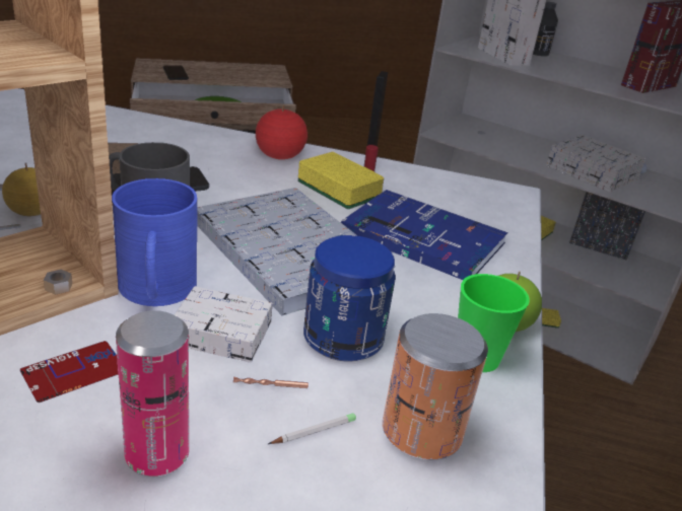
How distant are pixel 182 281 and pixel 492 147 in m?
1.473

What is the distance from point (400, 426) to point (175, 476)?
0.632 feet

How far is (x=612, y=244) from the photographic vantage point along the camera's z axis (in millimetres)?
2071

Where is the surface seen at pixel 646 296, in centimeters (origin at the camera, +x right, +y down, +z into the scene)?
(83.0, 11.2, 191.1)

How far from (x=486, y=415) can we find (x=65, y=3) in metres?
0.543

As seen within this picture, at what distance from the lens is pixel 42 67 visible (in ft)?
1.931

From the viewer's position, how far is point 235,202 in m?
0.927

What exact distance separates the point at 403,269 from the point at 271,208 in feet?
0.645

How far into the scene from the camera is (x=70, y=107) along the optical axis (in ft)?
2.189

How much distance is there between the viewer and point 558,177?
1.897 meters

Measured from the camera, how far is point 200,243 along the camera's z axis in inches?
34.23

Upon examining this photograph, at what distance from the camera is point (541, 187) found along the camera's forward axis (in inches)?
87.44

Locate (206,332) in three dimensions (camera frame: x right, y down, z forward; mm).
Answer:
(-133, 76, 678)

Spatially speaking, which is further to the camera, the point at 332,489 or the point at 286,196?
the point at 286,196

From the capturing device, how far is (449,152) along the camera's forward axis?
2.319 m

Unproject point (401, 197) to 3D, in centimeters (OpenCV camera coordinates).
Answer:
(8.8, -8.5, 101.0)

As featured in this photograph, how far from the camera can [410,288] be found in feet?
2.743

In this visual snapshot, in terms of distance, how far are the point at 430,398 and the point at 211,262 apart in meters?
0.373

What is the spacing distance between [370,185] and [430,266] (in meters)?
0.183
